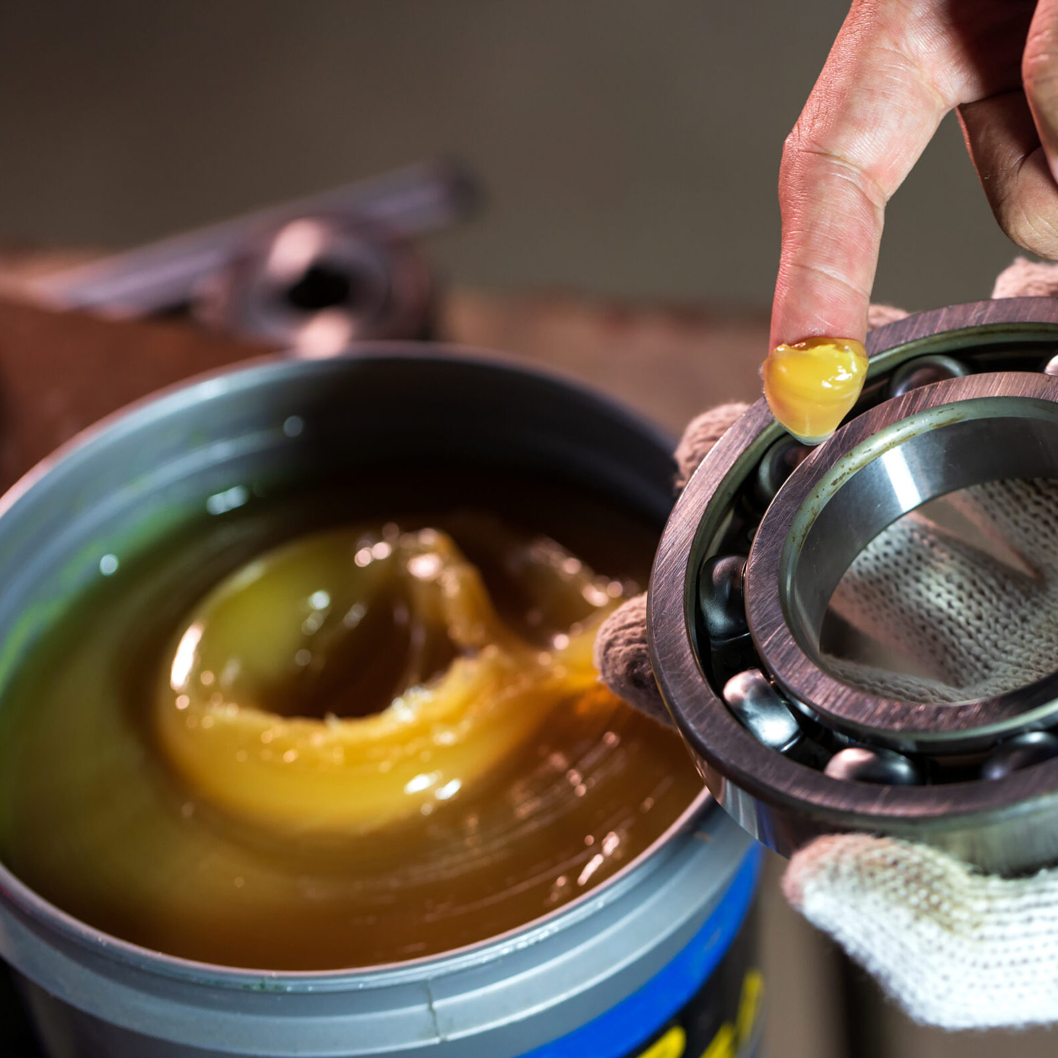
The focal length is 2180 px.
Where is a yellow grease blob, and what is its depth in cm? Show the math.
Pixel: (344, 664)
Endpoints: (157, 713), (589, 648)
Size in pixels = sqrt((589 - 157)^2 + (713 - 648)^2) = 437 px
Physical size ≈ 11.0 cm
Depth = focal length * physical size / size in pixels = 2180 * 11.0 / 437 = 54.9 cm
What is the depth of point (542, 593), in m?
0.571
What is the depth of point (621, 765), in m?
0.520
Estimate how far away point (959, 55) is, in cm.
50.7
